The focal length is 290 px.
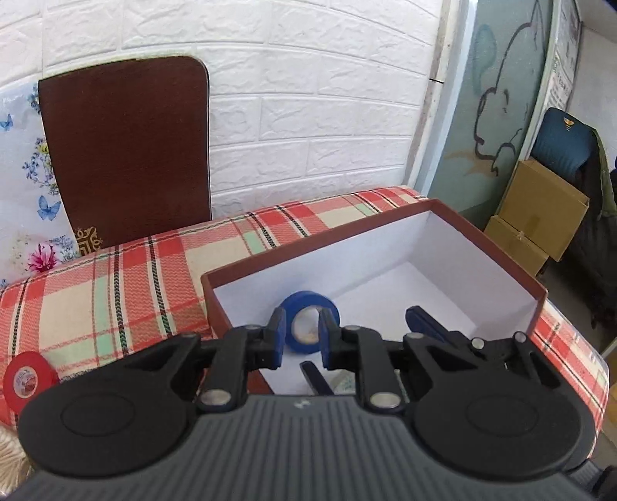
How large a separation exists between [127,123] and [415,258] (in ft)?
1.221

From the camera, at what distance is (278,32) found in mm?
287

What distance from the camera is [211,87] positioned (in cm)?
29.2

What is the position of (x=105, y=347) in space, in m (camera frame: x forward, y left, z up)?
(0.209, 0.178, -0.090)

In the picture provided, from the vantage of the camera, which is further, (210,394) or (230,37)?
(230,37)

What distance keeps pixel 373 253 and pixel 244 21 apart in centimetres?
30.8

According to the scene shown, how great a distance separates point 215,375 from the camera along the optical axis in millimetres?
70

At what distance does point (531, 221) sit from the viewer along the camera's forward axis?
0.832 m

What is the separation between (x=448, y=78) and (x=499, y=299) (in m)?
0.470

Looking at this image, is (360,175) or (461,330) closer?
(461,330)

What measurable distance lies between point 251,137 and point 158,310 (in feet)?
0.824

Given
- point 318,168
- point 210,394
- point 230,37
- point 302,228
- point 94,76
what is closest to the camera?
point 210,394

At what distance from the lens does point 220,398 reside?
60 millimetres

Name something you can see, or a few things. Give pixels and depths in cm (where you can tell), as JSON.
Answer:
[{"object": "box", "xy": [513, 270], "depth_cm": 22.8}, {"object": "red tape", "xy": [25, 378]}, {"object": "plaid worktop", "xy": [116, 293], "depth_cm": 25.3}]

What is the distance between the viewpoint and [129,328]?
0.230m

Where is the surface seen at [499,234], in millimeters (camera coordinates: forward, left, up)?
(923, -779, 59)

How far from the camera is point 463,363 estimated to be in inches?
2.91

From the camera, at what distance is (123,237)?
31.8 cm
